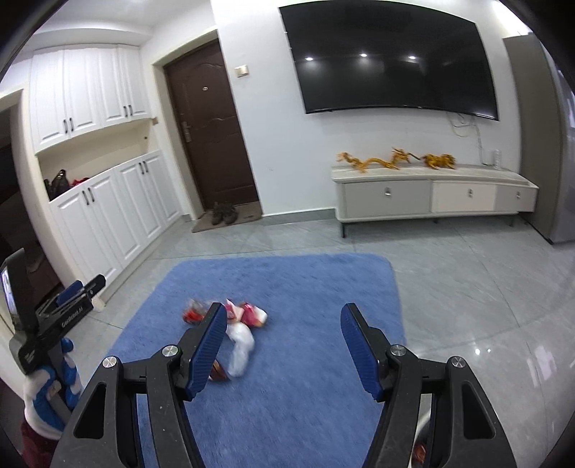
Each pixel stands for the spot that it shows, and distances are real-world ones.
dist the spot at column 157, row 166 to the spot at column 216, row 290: 215.1 cm.
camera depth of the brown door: 208.7 cm.
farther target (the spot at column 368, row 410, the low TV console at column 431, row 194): The low TV console at column 431, row 194.
